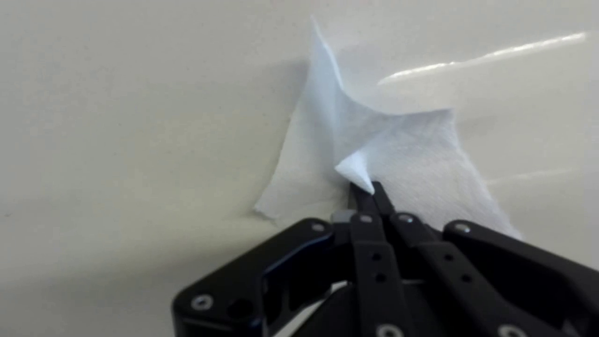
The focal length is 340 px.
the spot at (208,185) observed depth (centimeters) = 17
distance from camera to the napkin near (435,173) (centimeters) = 16
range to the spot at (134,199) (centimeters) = 18
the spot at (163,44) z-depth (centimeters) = 15
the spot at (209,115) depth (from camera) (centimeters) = 16
